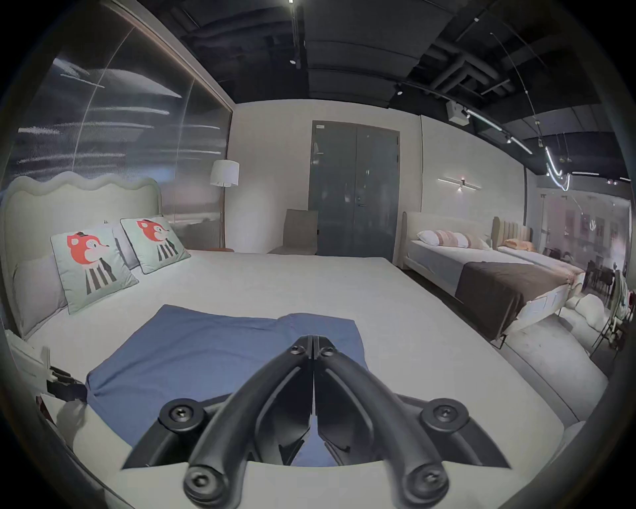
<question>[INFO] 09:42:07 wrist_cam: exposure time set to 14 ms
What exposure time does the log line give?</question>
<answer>14 ms</answer>
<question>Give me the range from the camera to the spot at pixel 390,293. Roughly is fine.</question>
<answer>0.8 m</answer>
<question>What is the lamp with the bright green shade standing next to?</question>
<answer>The lamp's shade is white, not bright green, and it stands beside the nearest bed, near the wall.</answer>
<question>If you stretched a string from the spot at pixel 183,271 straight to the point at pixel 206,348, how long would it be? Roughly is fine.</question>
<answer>0.7 m</answer>
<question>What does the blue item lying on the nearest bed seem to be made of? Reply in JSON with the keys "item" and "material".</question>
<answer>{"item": "blue item on the nearest bed", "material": "fabric"}</answer>
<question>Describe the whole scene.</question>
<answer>A black gripper reaches over a pale bed with a piece of cloth lying on it and cushions by the headboard. More beds stand on the right, and there is a double door and a lamp at the back. The ceiling is dark with exposed pipes and lights, so the place looks like a furniture showroom.</answer>
